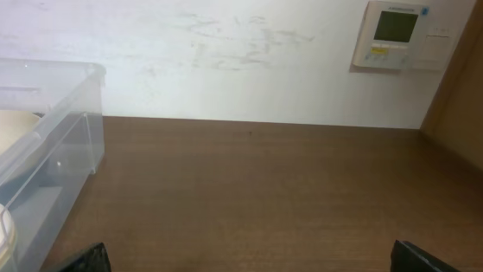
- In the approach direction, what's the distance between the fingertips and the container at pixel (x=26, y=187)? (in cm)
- Roughly 12.2 cm ahead of the tips.
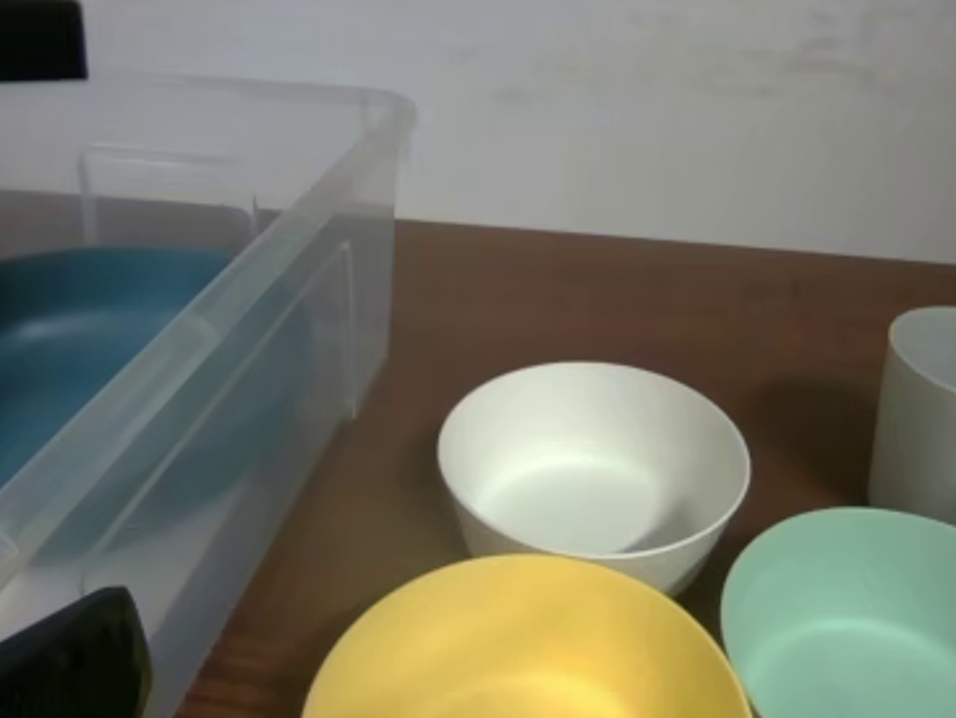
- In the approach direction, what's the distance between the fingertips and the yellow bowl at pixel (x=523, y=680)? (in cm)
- Roughly 13.3 cm ahead of the tips.
